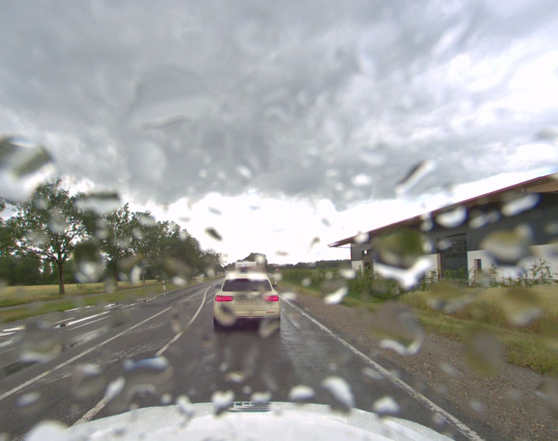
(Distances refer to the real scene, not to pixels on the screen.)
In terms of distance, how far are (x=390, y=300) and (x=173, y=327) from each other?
13172 millimetres

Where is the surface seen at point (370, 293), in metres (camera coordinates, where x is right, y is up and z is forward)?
(5.60, -4.62, 22.26)

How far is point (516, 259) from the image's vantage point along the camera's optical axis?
33.7 metres

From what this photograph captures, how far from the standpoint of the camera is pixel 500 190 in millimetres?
28348

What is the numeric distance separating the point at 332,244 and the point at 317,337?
7037 centimetres

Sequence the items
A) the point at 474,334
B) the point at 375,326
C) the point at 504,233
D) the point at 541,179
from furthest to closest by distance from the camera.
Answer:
the point at 504,233
the point at 541,179
the point at 375,326
the point at 474,334

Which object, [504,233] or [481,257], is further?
[481,257]

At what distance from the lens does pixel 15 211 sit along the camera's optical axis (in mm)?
31463

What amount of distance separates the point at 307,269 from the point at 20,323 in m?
35.0

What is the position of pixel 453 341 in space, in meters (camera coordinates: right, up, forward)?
(3.76, -2.63, 7.84)

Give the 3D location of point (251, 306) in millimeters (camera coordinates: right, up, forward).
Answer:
(-714, -2141, 8516)

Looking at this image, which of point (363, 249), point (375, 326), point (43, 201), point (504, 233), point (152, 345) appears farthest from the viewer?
point (363, 249)

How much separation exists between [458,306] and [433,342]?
5802 millimetres

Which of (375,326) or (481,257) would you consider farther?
(481,257)

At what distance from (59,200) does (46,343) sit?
2840cm

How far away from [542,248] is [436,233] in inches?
617

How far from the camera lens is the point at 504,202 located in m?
35.5

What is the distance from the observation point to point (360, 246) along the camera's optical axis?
75.2 metres

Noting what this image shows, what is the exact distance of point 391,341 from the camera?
7.61m

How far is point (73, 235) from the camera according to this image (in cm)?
3181

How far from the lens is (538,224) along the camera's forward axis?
3161cm

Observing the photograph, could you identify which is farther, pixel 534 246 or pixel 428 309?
pixel 534 246

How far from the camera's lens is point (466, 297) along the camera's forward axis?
515 inches
